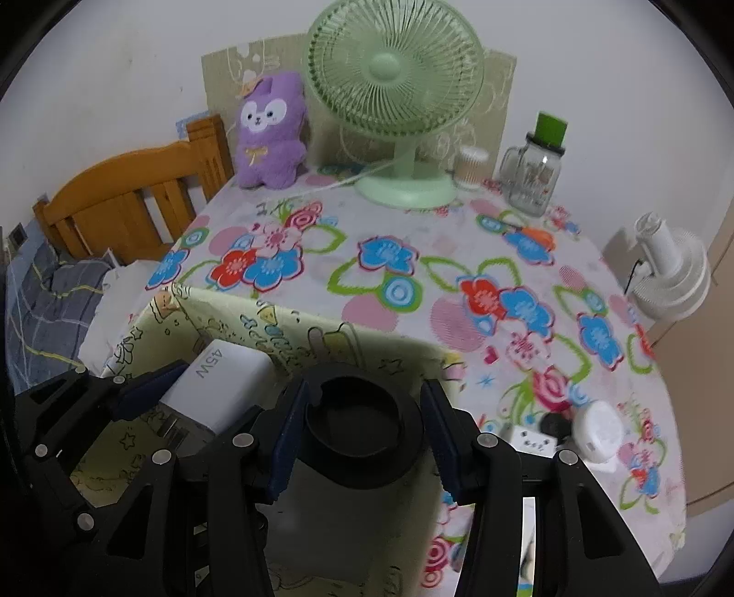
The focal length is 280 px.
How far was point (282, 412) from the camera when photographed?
3.58 inches

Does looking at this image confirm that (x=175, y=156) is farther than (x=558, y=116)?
Yes

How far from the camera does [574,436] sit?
16.0cm

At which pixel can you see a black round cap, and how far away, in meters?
[364,434], 0.107 meters

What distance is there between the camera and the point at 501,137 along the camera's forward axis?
431 millimetres

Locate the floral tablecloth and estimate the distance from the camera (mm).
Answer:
[412,238], 349 mm

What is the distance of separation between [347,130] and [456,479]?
1.831 feet

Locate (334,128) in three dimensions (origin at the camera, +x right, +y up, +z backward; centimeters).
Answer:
(-5.8, 35.2, -45.2)

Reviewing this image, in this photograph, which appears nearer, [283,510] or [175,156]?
[283,510]

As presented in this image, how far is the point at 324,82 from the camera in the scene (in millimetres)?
257

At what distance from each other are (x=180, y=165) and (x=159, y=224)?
23.9cm

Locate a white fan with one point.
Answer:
(674, 276)

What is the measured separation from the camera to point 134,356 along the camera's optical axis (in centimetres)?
13.5

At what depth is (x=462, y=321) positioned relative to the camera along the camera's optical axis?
0.264 m

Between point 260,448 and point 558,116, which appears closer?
point 260,448

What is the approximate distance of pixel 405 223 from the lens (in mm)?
370

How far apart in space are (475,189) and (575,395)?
0.393m

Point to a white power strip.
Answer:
[532, 438]

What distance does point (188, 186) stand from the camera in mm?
526

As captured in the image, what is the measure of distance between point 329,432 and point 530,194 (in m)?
0.476

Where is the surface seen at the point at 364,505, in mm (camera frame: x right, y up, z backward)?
(0, -128, -159)
